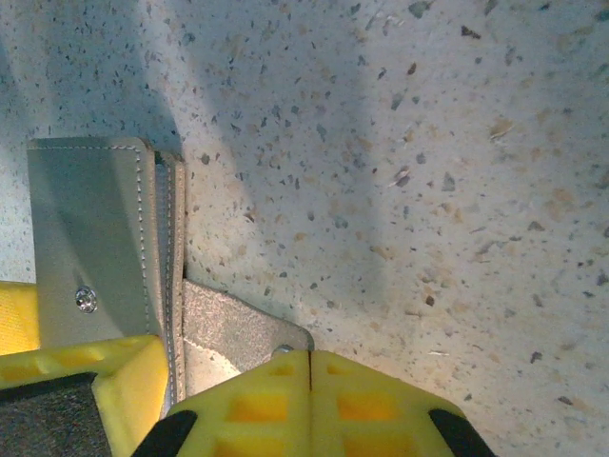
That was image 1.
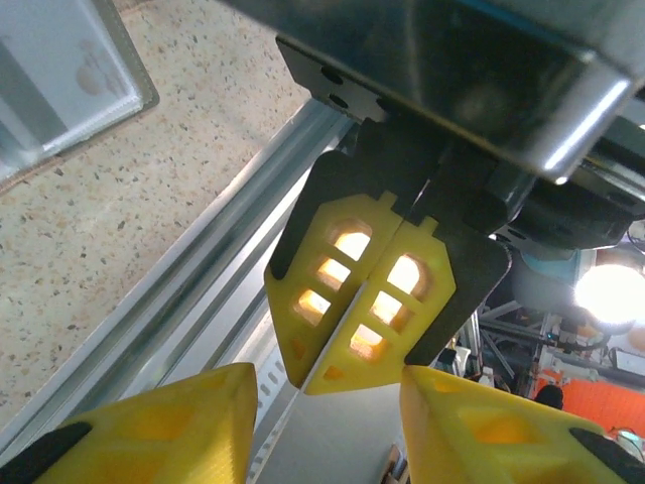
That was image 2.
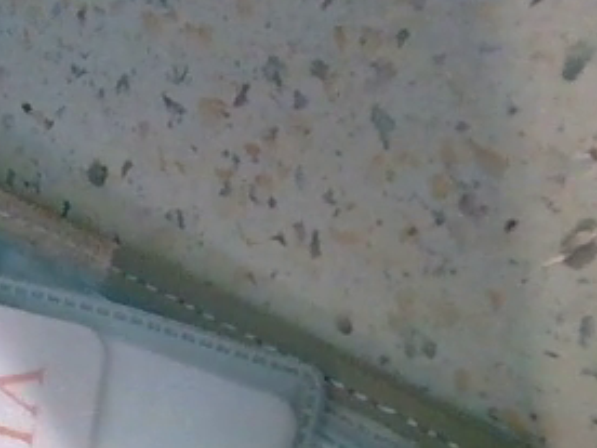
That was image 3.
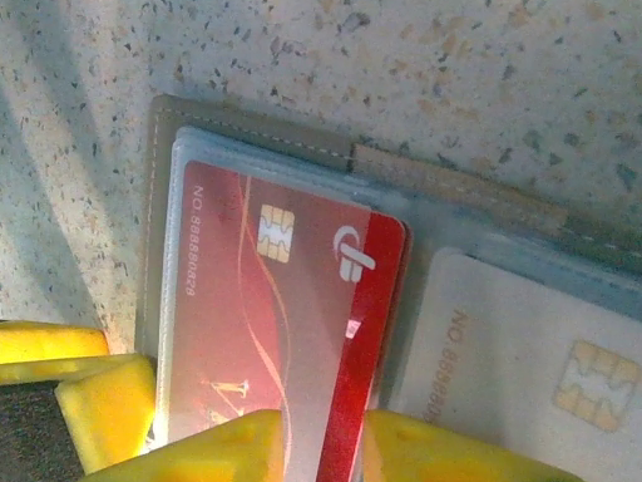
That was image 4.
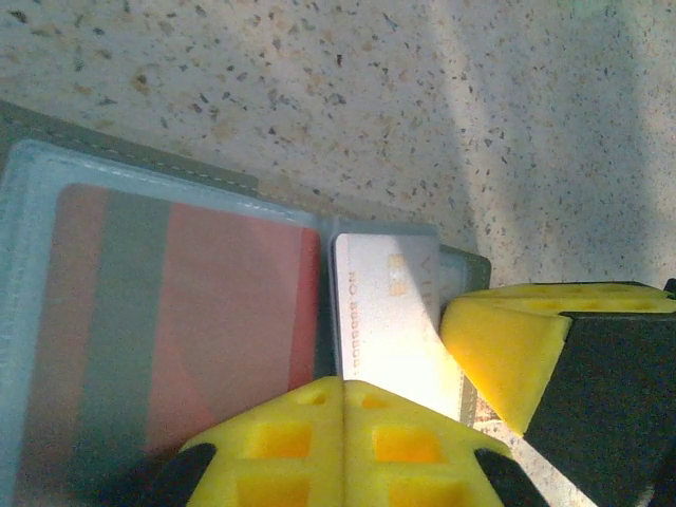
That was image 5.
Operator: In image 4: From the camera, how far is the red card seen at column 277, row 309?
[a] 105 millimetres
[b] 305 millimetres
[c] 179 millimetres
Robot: a
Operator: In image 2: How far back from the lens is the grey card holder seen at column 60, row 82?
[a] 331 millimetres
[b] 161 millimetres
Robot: b
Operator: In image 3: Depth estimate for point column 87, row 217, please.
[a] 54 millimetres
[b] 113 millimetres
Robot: b
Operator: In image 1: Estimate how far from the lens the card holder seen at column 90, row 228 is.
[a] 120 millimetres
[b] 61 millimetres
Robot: a
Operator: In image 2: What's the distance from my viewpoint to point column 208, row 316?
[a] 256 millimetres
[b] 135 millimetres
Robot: a
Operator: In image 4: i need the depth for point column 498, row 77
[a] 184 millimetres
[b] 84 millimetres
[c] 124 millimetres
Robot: b
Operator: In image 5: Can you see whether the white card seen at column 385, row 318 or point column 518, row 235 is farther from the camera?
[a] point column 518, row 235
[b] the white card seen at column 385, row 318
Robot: a
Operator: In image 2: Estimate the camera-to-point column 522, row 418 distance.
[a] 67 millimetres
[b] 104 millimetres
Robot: a
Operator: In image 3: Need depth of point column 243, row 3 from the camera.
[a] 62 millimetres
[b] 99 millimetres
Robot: b
